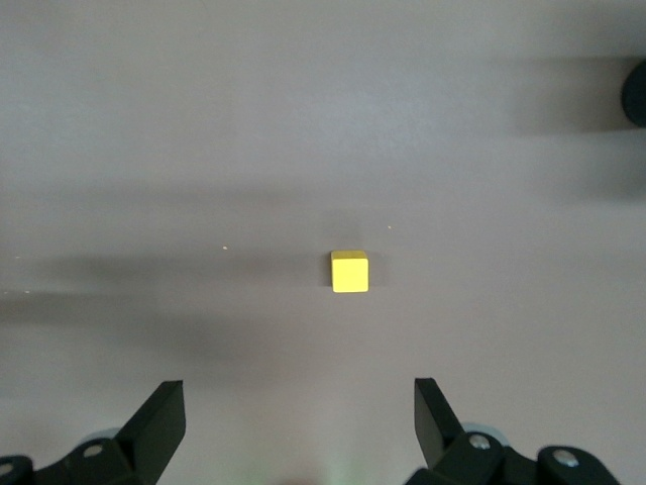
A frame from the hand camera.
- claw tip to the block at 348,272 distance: 0.386 m
